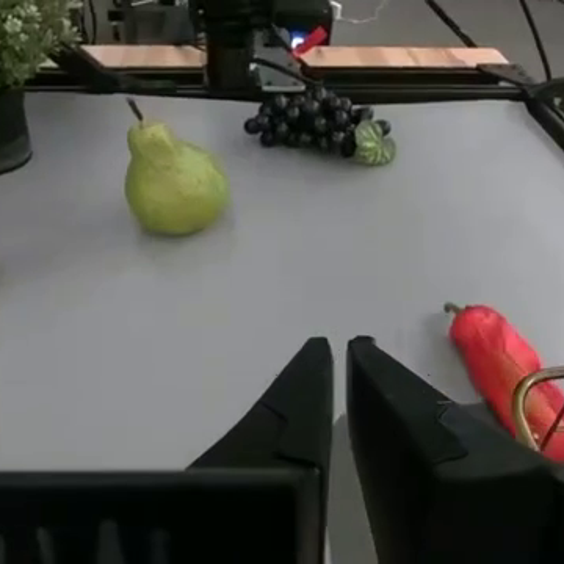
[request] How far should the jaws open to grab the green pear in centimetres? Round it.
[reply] 8
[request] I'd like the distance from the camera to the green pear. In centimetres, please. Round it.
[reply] 38
